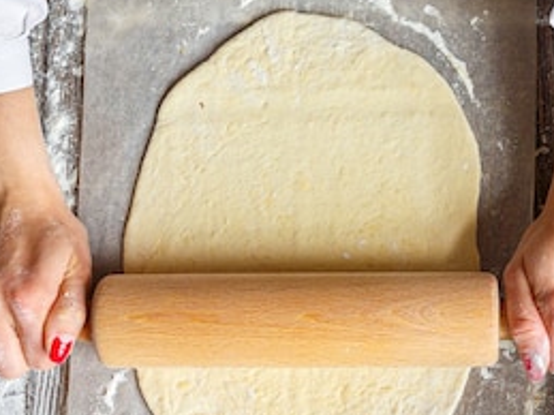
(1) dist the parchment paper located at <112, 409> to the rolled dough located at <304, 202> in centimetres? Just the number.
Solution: 17.9
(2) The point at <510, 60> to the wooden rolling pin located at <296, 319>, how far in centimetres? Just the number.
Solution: 23.0
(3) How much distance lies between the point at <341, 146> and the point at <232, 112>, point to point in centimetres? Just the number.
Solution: 7.4
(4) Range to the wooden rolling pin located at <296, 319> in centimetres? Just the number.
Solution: 85.7
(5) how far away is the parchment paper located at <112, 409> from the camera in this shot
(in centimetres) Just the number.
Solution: 92.9
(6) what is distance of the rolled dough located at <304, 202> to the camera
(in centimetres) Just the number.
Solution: 92.9
